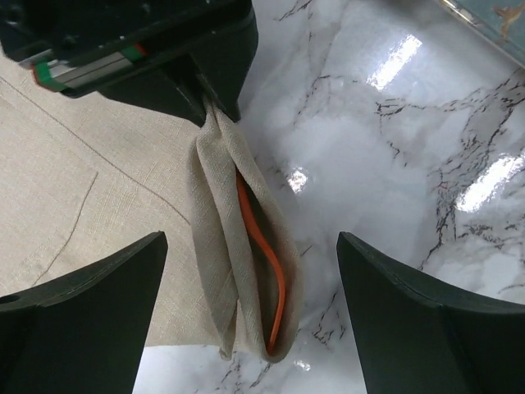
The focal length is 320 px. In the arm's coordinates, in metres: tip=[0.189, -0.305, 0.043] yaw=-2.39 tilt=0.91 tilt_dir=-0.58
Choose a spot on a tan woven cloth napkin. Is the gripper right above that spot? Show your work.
Tan woven cloth napkin: at (97, 170)
Where the gripper would land: (251, 241)
Gap right in the picture ≈ -0.115 m
Gap up in the picture ≈ 0.039 m
Picture right, in the arm's axes = (cos(yaw), sin(yaw)) = (cos(-2.39), sin(-2.39)) = (-0.731, -0.683)
Picture up, in the arm's axes = (-sin(yaw), cos(yaw)) = (0.683, -0.731)
Move = gap right * picture right + gap up * picture up = -0.115 * (-0.731, -0.683) + 0.039 * (0.683, -0.731) = (0.111, 0.050) m
Target = tip + move = (0.189, -0.305) + (0.111, 0.050) = (0.300, -0.255) m
Length of the move = sqrt(0.111^2 + 0.050^2) = 0.122 m
Lined up (within 0.02 m)? 0.122 >= 0.02, so no
